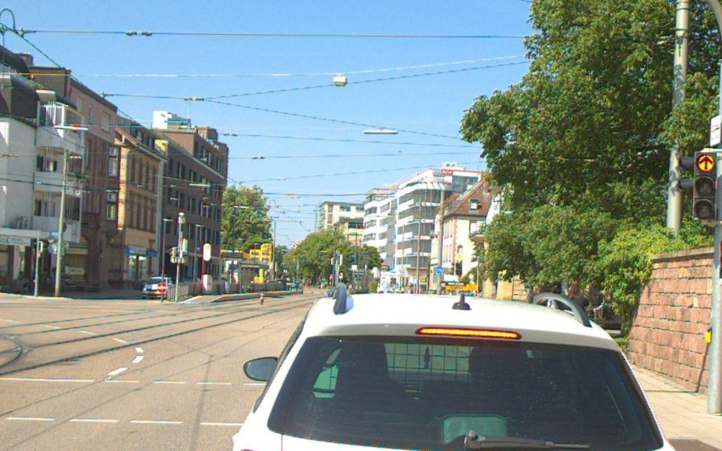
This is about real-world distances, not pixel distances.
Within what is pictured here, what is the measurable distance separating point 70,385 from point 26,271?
206ft

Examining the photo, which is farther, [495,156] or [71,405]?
[495,156]

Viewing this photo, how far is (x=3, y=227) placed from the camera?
71.2 m

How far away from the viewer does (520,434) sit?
3.57 meters

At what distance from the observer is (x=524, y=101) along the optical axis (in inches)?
1018

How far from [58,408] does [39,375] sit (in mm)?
4872

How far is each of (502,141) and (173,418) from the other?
670 inches

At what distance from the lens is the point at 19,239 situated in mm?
71434

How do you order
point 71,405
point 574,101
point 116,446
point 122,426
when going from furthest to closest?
point 574,101
point 71,405
point 122,426
point 116,446

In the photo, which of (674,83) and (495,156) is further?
(495,156)

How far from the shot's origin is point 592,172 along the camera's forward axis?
2878 cm

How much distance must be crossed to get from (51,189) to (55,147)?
2.61m

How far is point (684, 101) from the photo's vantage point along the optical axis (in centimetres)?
2328

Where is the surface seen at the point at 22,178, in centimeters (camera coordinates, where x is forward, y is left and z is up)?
(7418, 2112, 277)

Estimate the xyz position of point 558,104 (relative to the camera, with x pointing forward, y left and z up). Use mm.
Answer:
(24735, -4232, 2457)

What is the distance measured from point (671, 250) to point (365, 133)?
3759cm

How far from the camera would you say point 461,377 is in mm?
3597

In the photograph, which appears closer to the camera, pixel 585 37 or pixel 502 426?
pixel 502 426

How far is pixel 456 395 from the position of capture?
3.74 meters

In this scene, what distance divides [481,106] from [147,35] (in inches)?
378

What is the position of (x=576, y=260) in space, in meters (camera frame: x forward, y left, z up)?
(39.02, -7.29, -1.12)

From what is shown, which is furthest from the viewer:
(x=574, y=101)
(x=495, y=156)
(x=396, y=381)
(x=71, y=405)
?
(x=495, y=156)

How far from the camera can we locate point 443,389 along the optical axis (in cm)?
380
